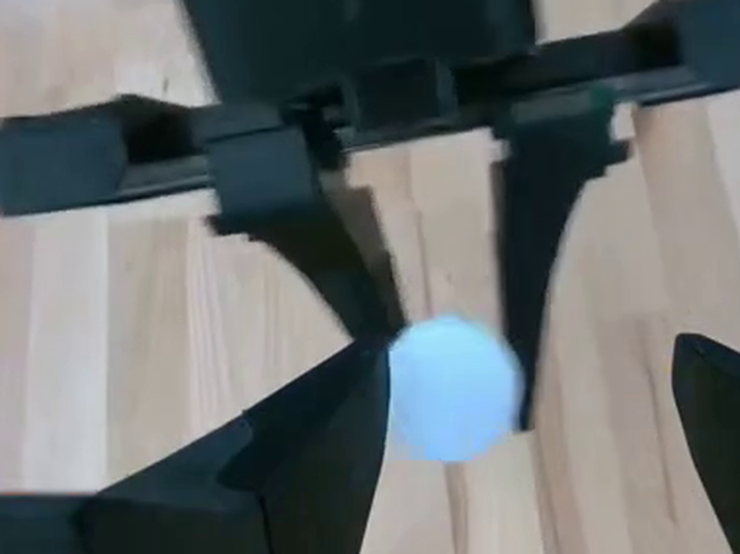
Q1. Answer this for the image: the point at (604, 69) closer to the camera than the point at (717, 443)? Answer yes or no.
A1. No.

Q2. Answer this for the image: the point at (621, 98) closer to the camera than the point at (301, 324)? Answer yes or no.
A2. Yes.

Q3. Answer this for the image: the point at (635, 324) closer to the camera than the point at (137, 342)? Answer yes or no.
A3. Yes.

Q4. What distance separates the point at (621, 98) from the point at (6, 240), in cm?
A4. About 39.9 cm, straight-line.

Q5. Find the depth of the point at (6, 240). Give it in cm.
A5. 42.5 cm from the camera.

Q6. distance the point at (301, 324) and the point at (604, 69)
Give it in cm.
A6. My estimate is 26.9 cm.

